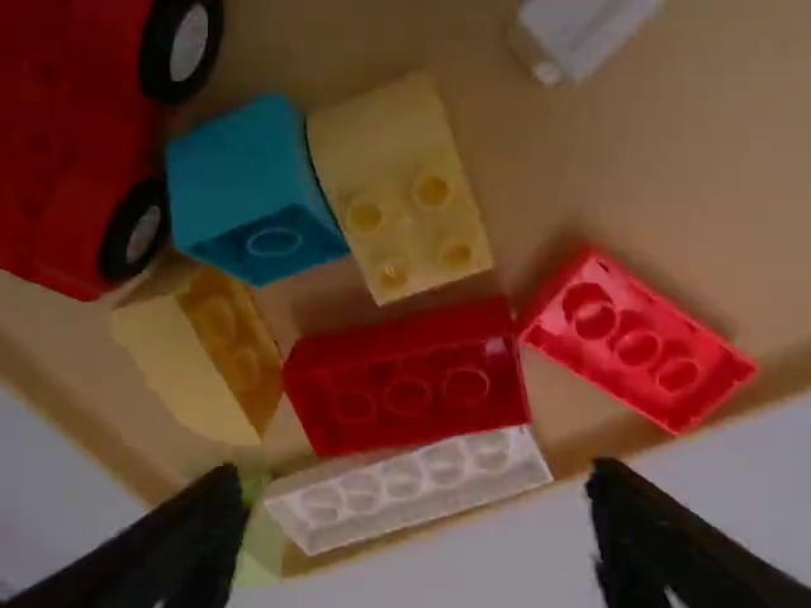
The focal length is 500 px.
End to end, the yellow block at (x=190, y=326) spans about 0.049 metres.
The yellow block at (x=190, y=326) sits 0.119 metres from the camera.
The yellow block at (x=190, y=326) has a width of 0.034 metres.
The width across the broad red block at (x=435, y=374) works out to 0.036 metres.
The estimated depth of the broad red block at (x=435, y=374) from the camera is 0.135 metres.
